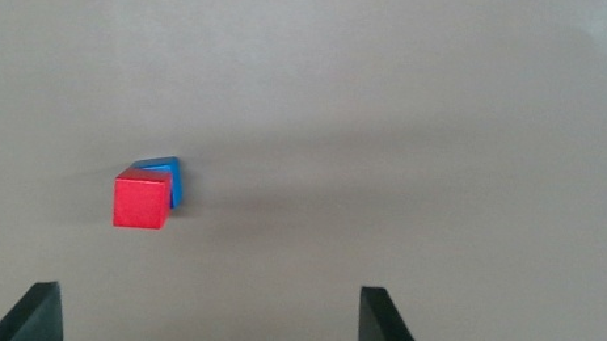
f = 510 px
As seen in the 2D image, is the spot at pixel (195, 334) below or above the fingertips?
Below.

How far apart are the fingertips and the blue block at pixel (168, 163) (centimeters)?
40.0 centimetres.

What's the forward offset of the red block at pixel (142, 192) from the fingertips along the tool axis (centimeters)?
32.4 centimetres.

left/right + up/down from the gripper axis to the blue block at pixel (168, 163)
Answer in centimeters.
7.3 centimetres left, then 4.2 centimetres down.

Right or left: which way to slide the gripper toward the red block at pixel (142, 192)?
Left.

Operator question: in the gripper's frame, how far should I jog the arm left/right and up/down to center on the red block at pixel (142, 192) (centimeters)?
8.9 centimetres left, then 5.5 centimetres down.

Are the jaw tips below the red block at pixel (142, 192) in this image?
Yes.

